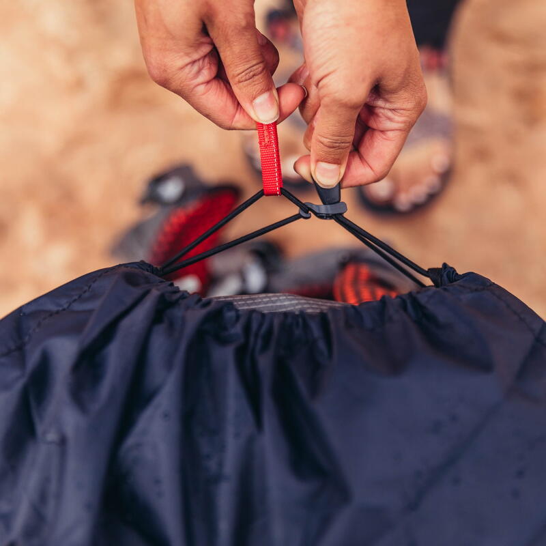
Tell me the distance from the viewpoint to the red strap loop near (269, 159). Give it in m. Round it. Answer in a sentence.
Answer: The red strap loop near (269, 159) sits 0.38 m from the camera.
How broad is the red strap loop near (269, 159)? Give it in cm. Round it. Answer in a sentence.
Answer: A grasp on the red strap loop near (269, 159) requires a jaw opening of about 1 cm.
